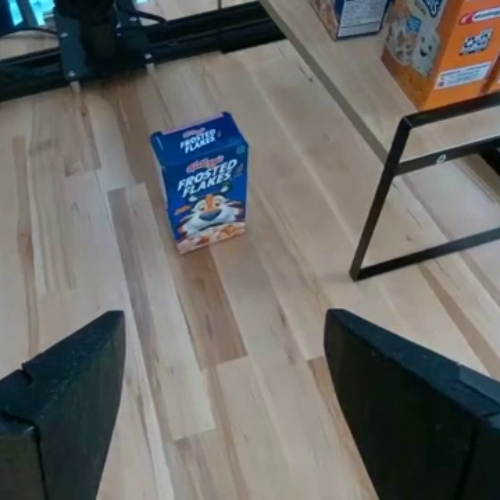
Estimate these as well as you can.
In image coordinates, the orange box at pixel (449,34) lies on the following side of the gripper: right.
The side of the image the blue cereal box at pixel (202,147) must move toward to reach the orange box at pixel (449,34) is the right.
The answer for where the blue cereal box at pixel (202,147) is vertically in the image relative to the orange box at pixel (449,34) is down.
